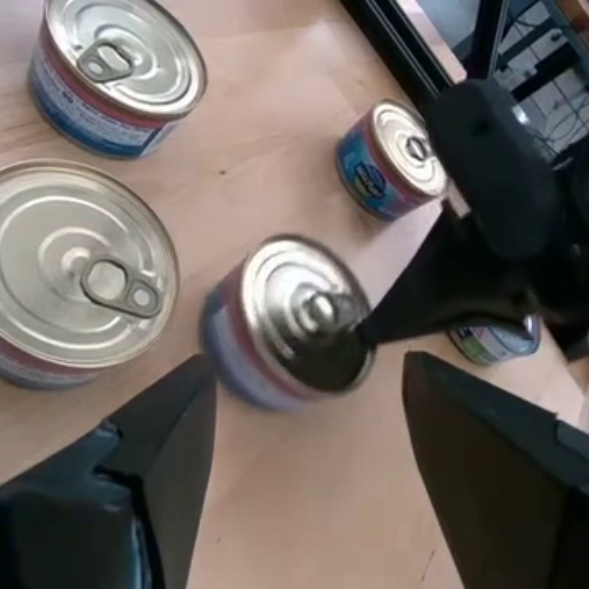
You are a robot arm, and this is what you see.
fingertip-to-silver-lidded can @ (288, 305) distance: 15 cm
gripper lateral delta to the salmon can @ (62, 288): 8 cm left
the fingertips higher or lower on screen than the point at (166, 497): higher
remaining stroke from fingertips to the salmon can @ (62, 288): 9 cm
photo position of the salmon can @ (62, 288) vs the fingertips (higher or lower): higher
